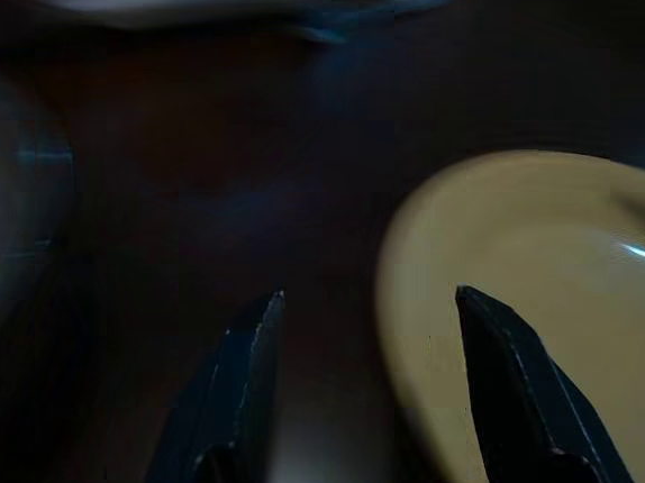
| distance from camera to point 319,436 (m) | 0.151 |
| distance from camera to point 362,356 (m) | 0.167 |
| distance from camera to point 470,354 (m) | 0.098 |
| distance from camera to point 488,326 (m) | 0.089 |
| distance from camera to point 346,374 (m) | 0.163 |
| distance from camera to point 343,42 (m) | 0.333 |
